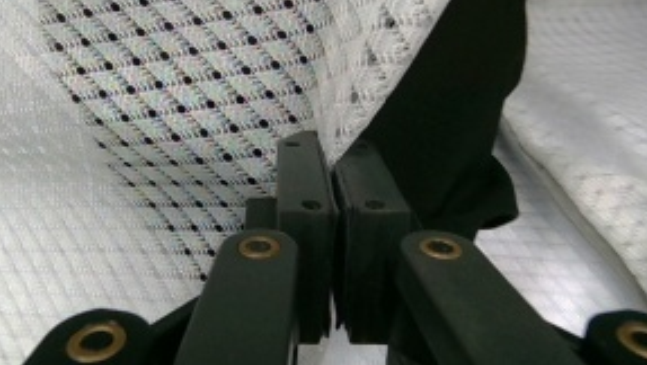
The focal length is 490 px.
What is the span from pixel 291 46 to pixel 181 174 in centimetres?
5.0

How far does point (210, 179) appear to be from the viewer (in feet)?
0.443

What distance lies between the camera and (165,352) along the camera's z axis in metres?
0.062

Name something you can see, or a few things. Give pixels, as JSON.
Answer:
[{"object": "black cloth", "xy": [454, 107]}]

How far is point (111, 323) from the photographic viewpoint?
59 mm

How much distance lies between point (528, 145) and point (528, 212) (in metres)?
0.028

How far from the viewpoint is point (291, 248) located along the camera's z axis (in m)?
0.071

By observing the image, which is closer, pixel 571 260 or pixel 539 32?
pixel 571 260

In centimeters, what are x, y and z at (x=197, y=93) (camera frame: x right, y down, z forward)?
(-3.2, -2.2, 12.0)

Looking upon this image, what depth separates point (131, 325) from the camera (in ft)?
0.194

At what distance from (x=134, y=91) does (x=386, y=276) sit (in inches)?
3.29

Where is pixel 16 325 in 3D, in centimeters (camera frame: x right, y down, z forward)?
(-9.4, 4.4, 14.4)

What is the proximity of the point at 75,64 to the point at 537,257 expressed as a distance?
0.156 m

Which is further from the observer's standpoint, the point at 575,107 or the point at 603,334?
the point at 575,107

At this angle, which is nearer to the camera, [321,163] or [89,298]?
[321,163]

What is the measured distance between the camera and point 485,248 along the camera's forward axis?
0.562 ft

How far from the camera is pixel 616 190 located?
0.181 m

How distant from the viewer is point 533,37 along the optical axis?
0.214 m
